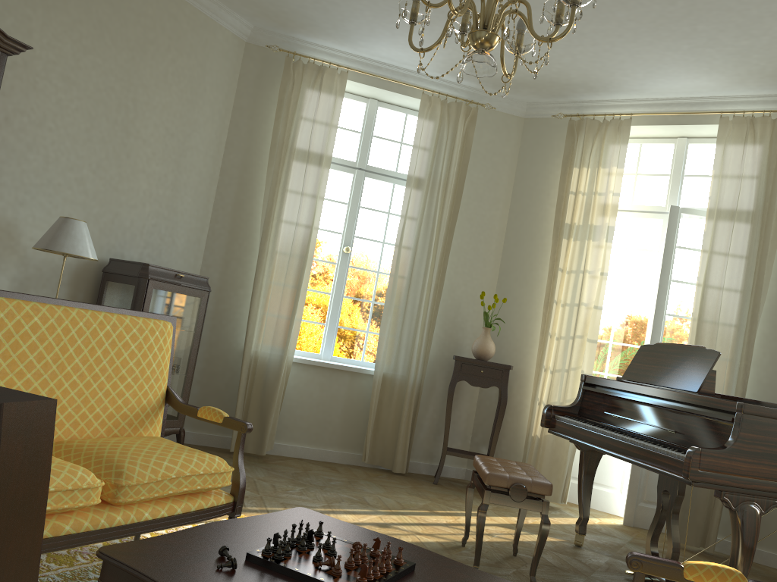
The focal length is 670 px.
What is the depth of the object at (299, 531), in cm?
201.4
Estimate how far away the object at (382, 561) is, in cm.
189.0
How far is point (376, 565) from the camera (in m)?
1.839
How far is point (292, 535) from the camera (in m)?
1.963
